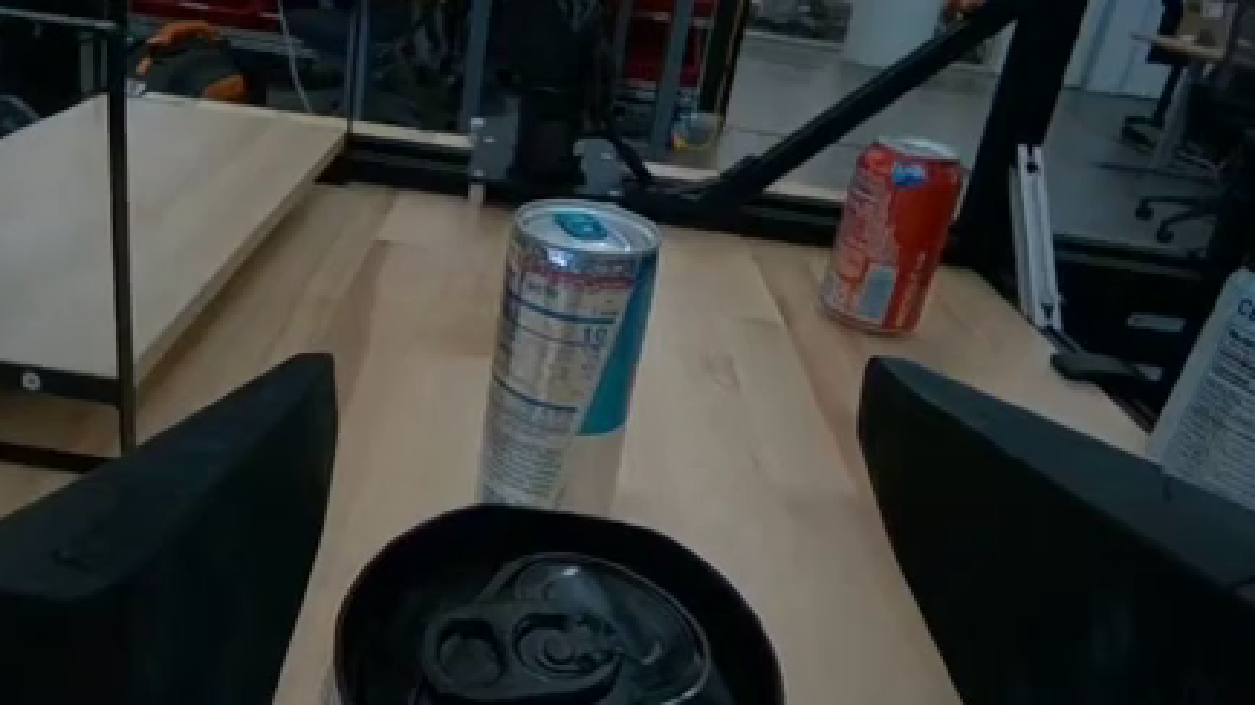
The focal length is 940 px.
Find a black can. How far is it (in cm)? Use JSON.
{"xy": [542, 637], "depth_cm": 11.6}
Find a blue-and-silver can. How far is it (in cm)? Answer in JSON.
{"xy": [585, 247], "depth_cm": 30.6}
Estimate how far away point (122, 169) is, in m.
0.325
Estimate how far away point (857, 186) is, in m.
0.605
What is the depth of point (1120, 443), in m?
0.518
